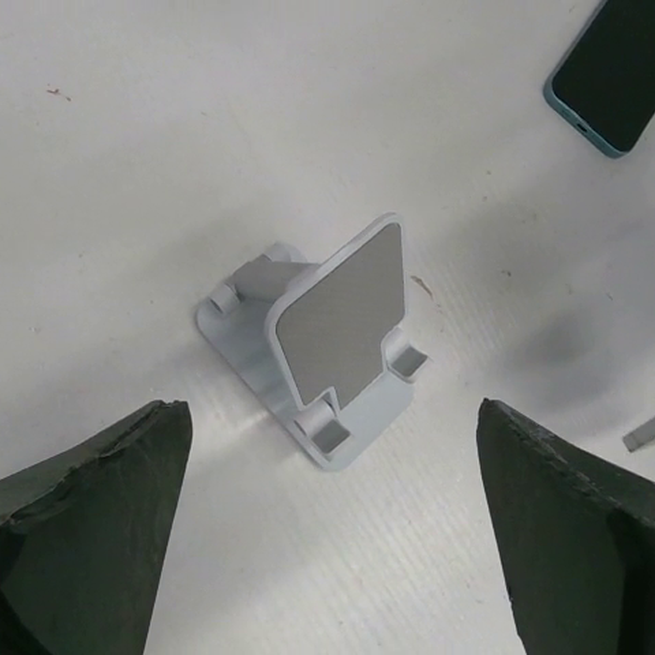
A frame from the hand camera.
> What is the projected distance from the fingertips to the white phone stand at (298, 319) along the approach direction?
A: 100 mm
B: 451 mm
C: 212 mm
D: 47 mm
D
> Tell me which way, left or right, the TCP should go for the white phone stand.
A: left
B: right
A
